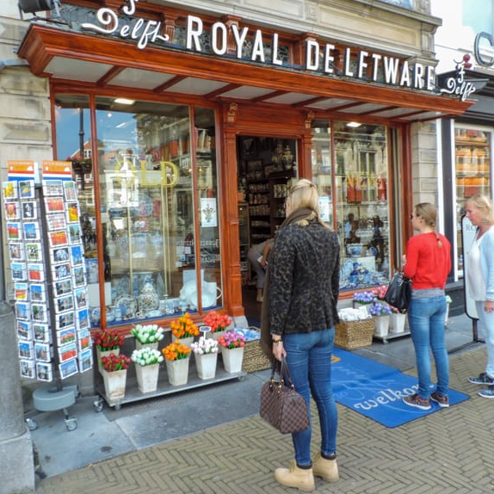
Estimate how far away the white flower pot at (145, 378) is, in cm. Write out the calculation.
Edge pixels: (147, 364), (147, 393)
Physical size ≈ 30.1 cm
Size in pixels = 393 − 364 = 29 px
Focal length ≈ 470 px
Distance from the camera = focal length × physical size / size in pixels = 470 × 30.1 / 29 = 487.8 cm
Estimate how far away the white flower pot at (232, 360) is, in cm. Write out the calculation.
Edge pixels: (234, 347), (233, 374)
Physical size ≈ 30.0 cm
Size in pixels = √((234 − 233)² + (374 − 347)²) = 27 px
Distance from the camera = focal length × physical size / size in pixels = 470 × 30.0 / 27 = 522.2 cm
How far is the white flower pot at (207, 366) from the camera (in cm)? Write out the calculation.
Edge pixels: (206, 354), (206, 380)
Physical size ≈ 29.3 cm
Size in pixels = 380 − 354 = 26 px
Distance from the camera = focal length × physical size / size in pixels = 470 × 29.3 / 26 = 529.7 cm
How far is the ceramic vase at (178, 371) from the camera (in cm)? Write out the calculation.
Edge pixels: (177, 359), (177, 386)
Physical size ≈ 29.3 cm
Size in pixels = 386 − 359 = 27 px
Distance from the camera = focal length × physical size / size in pixels = 470 × 29.3 / 27 = 510.0 cm
